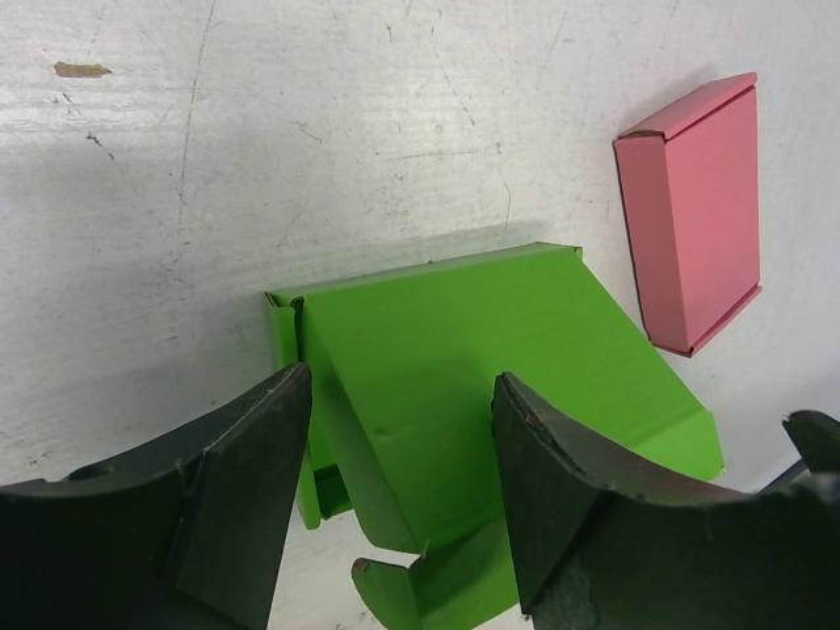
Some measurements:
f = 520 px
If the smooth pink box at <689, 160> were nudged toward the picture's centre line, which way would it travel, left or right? Left
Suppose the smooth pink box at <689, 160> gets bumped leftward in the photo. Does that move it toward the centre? Yes
